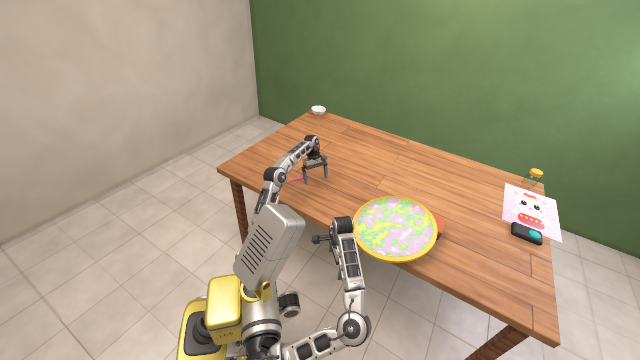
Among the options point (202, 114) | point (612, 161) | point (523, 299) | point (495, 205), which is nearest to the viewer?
point (523, 299)

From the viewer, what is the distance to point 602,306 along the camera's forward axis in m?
1.804

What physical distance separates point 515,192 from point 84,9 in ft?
9.771

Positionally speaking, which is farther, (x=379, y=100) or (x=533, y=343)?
(x=379, y=100)

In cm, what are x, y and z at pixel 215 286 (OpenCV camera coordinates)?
(-36.6, 37.3, 91.5)

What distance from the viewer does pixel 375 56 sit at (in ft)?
7.954

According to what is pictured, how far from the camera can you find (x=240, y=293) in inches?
34.24

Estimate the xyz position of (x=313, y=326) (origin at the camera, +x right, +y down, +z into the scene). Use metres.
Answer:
(-0.039, 0.883, 1.577)

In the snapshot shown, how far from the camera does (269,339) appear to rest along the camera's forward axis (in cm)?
80.7

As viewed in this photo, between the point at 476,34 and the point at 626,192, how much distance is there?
1.644 metres

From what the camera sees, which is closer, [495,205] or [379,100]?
[495,205]

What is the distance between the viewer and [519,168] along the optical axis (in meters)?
2.273

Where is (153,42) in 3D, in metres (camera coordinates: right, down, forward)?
(-1.388, -1.146, 2.180)

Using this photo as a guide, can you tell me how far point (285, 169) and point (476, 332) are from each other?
5.123 feet

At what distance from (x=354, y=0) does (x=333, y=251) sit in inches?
89.78

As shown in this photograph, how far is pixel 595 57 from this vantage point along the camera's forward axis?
170.1 centimetres

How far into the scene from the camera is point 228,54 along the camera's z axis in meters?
2.851

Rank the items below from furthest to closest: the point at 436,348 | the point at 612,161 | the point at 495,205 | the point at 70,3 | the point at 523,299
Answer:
the point at 612,161, the point at 70,3, the point at 436,348, the point at 495,205, the point at 523,299

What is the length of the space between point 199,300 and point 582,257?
111.27 inches

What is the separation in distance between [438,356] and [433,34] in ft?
7.457

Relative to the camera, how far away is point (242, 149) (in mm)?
2978

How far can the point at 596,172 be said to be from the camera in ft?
6.582

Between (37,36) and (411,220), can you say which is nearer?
(411,220)
